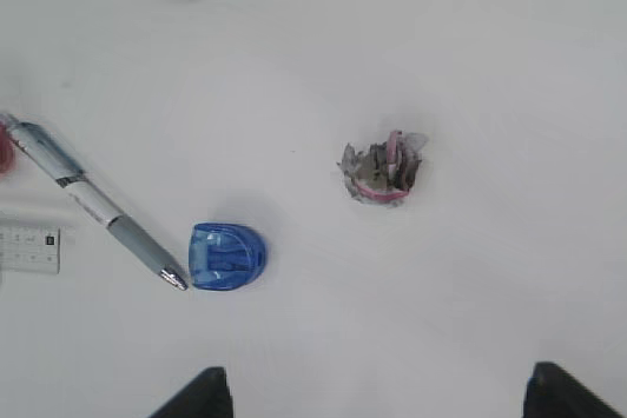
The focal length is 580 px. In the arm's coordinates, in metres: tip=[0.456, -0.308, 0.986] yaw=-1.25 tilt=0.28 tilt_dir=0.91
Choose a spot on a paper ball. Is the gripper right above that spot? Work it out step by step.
Paper ball: pixel (383, 168)
Spot straight below the gripper: (426, 238)
Offset right in the image ≈ -0.020 m
Offset up in the image ≈ 0.037 m
Image right, in the arm's axes = (cos(yaw), sin(yaw)) = (cos(-1.25), sin(-1.25)) = (0.315, -0.949)
Image up, in the arm's axes = (-sin(yaw), cos(yaw)) = (0.949, 0.315)
Move = offset right · image right + offset up · image up = -0.020 · (0.315, -0.949) + 0.037 · (0.949, 0.315) = (0.029, 0.031) m
Goal = tip + move = (0.456, -0.308) + (0.029, 0.031) = (0.485, -0.277) m
Length of the move = √(0.029² + 0.031²) = 0.042 m
Lined up (within 0.02 m)? 0.042 ≥ 0.02, so no
